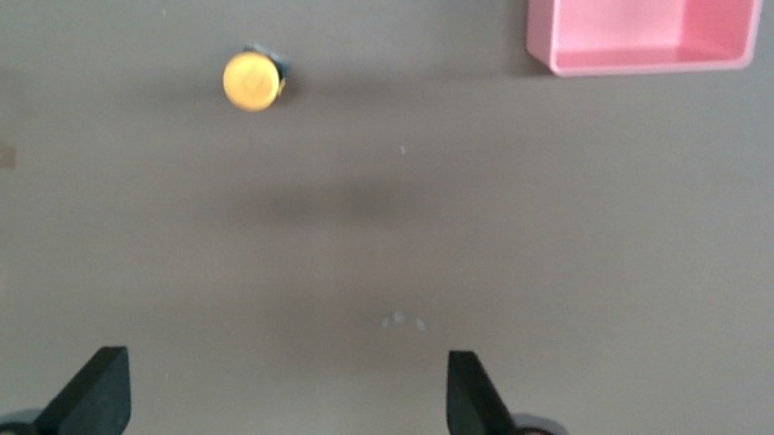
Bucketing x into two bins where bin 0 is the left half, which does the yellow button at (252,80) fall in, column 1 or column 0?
column 0
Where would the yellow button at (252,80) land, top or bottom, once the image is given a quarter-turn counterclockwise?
bottom
